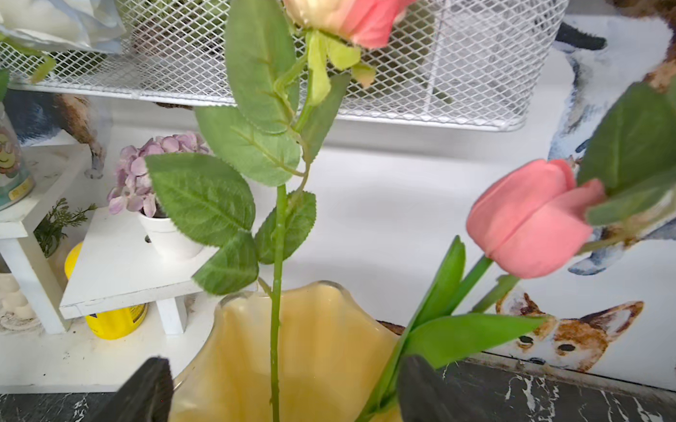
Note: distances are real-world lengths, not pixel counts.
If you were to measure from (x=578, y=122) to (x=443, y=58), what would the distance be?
0.730 feet

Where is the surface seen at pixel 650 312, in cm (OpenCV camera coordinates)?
(35.4, 10.6, 44.9)

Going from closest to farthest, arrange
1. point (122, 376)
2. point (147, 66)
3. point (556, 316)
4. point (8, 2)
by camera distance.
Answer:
point (8, 2) < point (147, 66) < point (122, 376) < point (556, 316)

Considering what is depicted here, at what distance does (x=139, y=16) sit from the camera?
18.1 cm

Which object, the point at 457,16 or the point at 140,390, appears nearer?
the point at 140,390

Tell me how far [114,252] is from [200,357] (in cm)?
22.5

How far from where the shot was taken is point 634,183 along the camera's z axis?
141 millimetres

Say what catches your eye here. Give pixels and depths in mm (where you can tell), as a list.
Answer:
- creamy-yellow vase (312, 370): 247 mm
- pink rose stem (278, 245)
- pink tulip bud (534, 217): 138 mm

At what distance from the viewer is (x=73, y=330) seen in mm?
399

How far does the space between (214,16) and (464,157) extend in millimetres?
285

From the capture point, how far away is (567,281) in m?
0.439

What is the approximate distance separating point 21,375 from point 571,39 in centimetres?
66.6

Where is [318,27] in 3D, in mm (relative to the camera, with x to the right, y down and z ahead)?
(-7, -59, 108)

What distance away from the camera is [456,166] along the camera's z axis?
37.7 centimetres

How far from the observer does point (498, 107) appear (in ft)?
0.685

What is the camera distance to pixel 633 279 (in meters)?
0.428

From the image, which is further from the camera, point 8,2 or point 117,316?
point 117,316

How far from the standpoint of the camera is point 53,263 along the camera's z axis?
0.372 m
